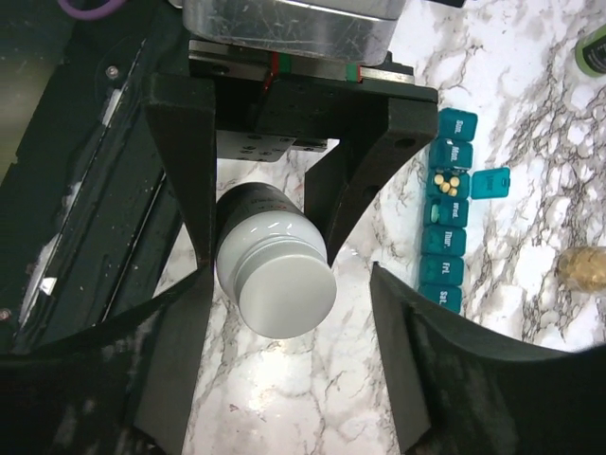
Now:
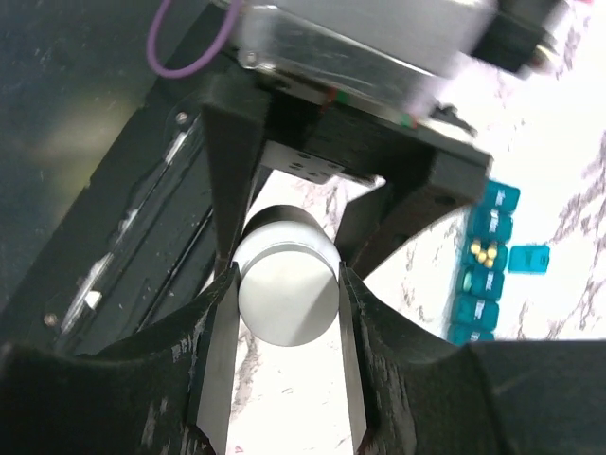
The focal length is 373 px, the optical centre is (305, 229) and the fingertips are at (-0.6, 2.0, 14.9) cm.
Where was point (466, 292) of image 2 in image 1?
[434, 223]
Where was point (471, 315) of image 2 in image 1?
[440, 244]
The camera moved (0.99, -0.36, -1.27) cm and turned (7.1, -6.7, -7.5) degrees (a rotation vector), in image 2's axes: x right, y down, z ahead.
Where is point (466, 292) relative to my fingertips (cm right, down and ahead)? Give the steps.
In image 1: (434, 223)
Lens distortion: small
With the camera's turn undone = (434, 223) rotated by (-7.1, 6.7, 7.5) degrees = (483, 291)
Shift in x = 483 − 466 = 17 px
Pixels from centre = 483 − 305 = 178 px
Depth = (focal length × move right − pixels from centre × move ahead) / shift = (373 × 0.99 − 178 × (-1.27)) / 17 = (369.27 − (-226.06)) / 17 = 595.33 / 17 = 35.0 cm
Right of the camera = (x − centre x) × depth / focal length = (466 − 305) × 35.0 / 373 = 15.1 cm
Down from the camera = (y − centre y) × depth / focal length = (292 − 229) × 35.0 / 373 = 5.9 cm
From the fingertips = (right, down, depth) − fingertips = (15.1, 5.9, 35.0) − (-0.6, 2.0, 14.9) = (15.7, 3.9, 20.1) cm
Between the fingers? no
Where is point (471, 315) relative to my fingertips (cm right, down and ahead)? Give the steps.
In image 1: (440, 244)
Lens distortion: small
With the camera's turn undone = (440, 244) rotated by (-7.1, 6.7, 7.5) degrees = (488, 315)
Shift in x = 488 − 471 = 17 px
Pixels from centre = 488 − 305 = 183 px
Depth = (focal length × move right − pixels from centre × move ahead) / shift = (373 × 0.99 − 183 × (-1.27)) / 17 = (369.27 − (-232.41)) / 17 = 601.68 / 17 = 35.4 cm
Right of the camera = (x − centre x) × depth / focal length = (471 − 305) × 35.4 / 373 = 15.8 cm
Down from the camera = (y − centre y) × depth / focal length = (315 − 229) × 35.4 / 373 = 8.2 cm
From the fingertips = (right, down, depth) − fingertips = (15.8, 8.2, 35.4) − (-0.6, 2.0, 14.9) = (16.4, 6.2, 20.5) cm
Between the fingers? no
